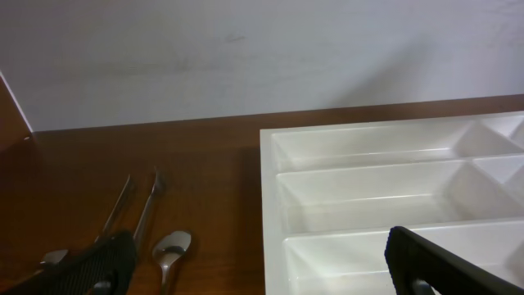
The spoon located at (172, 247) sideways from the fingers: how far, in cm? left by 10.4 cm
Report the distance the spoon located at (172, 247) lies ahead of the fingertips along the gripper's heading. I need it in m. about 0.153 m
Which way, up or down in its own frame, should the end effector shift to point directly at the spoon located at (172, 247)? down
